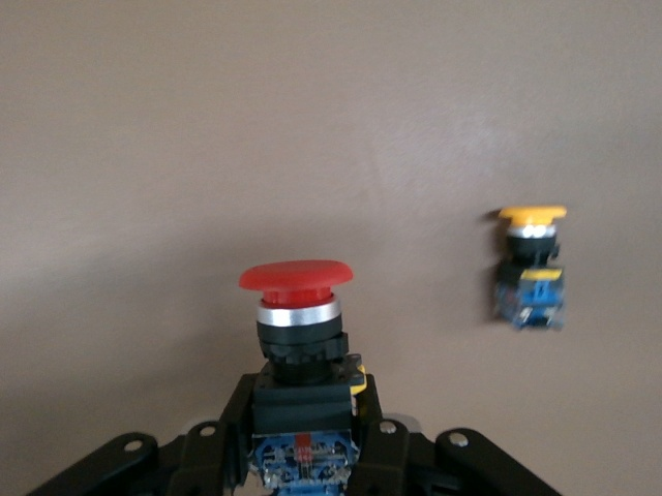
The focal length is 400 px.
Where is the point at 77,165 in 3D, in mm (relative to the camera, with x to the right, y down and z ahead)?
(-173, -57, 267)

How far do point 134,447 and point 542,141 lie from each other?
0.931ft

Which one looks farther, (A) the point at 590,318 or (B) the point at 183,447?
(A) the point at 590,318

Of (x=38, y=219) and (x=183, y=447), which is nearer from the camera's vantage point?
(x=183, y=447)

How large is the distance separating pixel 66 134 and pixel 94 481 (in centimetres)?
24.7

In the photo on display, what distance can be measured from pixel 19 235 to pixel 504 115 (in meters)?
0.339

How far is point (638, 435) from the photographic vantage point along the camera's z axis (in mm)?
293

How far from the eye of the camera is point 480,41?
0.262 metres

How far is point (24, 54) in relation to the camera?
0.849ft

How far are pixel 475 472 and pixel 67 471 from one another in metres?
0.100

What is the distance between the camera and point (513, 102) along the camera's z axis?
0.266 meters

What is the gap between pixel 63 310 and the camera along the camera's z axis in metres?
0.277

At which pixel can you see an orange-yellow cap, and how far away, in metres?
(533, 215), 0.247 metres

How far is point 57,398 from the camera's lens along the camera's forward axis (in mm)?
284

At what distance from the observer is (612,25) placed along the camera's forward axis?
0.859ft

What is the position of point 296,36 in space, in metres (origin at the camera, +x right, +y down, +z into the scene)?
(-0.024, -0.140, 0.260)

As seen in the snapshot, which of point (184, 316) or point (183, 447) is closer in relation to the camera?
point (183, 447)

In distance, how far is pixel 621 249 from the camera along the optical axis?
10.95 inches
